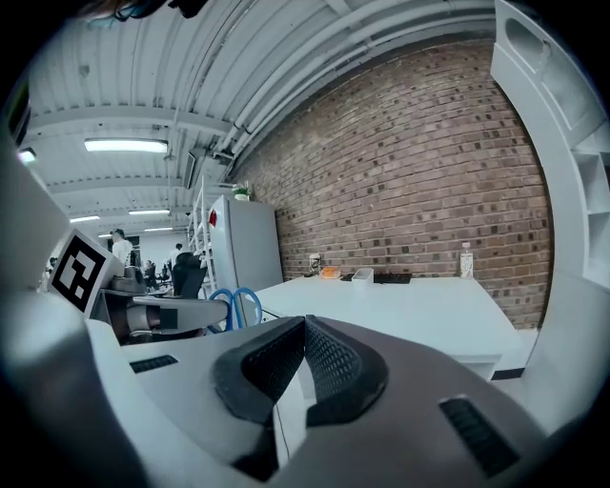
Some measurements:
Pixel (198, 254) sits one hundred fifty-three centimetres from the camera.
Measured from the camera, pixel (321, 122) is one hundred three centimetres away.
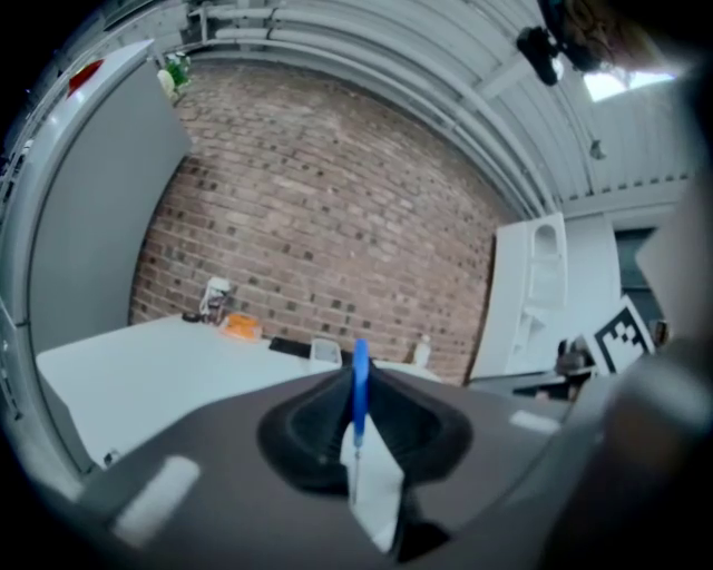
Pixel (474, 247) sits one hundred nine centimetres from the camera.
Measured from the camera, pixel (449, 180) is one hundred one centimetres away.
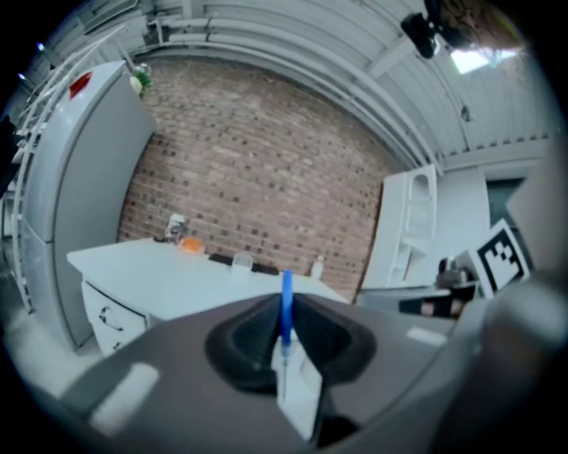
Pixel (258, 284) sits sixty-two centimetres from the camera.
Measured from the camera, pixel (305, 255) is one hundred one centimetres away.
